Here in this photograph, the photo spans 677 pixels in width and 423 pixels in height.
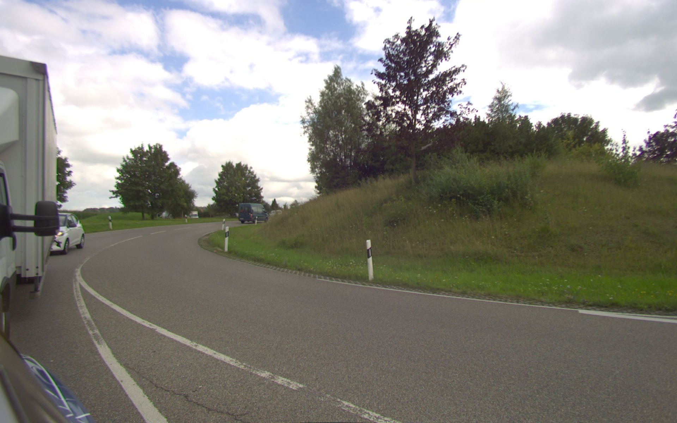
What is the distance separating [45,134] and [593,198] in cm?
1628

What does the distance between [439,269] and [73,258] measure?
12.3 metres

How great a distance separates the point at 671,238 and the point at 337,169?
66.0 ft

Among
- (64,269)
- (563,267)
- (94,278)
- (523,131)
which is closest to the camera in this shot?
(94,278)

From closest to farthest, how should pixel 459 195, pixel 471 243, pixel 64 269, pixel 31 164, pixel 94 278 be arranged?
pixel 31 164, pixel 94 278, pixel 64 269, pixel 471 243, pixel 459 195

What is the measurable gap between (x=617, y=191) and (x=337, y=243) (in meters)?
11.3

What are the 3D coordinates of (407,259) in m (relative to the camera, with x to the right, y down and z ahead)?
(2.62, 1.69, 12.41)

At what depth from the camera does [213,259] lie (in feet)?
42.8

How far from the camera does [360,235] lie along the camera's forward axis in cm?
1523

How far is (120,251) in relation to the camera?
14.6 m

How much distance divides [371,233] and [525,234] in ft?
18.9

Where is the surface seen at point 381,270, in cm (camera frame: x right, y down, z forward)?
(158, 193, 1152)

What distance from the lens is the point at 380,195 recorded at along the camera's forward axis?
59.3 ft

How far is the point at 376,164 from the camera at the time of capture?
89.5 ft

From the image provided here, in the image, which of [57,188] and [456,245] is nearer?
[57,188]

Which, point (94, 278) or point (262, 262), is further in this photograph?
point (262, 262)

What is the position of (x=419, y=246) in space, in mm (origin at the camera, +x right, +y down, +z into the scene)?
(3159, 1298, 12859)

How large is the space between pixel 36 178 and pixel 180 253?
10.4 m

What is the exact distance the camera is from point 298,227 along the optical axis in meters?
20.0

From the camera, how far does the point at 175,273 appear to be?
31.1 feet

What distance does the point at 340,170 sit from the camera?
2800 centimetres

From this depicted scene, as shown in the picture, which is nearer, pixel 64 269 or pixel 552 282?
pixel 552 282

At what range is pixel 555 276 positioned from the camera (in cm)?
954
